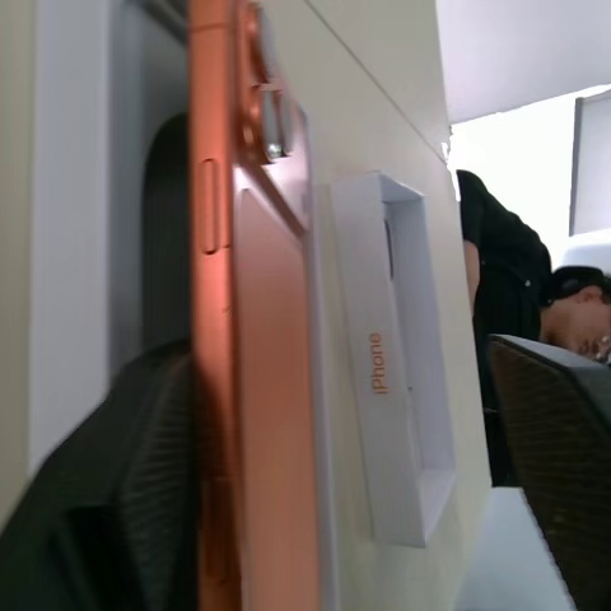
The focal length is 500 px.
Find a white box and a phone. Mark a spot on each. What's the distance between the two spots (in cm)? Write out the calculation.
White box: at (388, 289), depth ≈ 26.1 cm
Phone: at (250, 177), depth ≈ 10.0 cm
Gap across the image ≈ 5.8 cm
Depth gap = 26.1 − 10.0 = 16.1 cm
Total distance = √(gap across the image² + depth gap²) = √(5.8² + 16.1²) = 17.1 cm
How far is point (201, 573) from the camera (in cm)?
7.7
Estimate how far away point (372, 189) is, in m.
0.263
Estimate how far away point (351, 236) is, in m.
0.264
